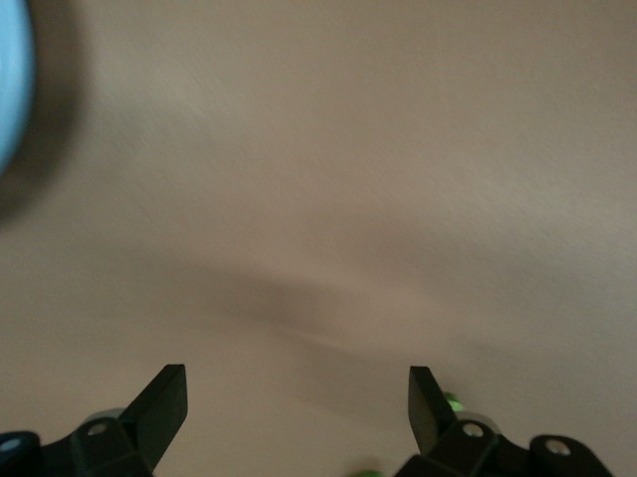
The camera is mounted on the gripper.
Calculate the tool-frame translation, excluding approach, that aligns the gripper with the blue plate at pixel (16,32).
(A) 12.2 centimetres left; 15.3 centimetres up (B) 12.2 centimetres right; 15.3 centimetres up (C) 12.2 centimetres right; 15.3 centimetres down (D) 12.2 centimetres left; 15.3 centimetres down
A

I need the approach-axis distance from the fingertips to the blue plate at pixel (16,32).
1.6 centimetres

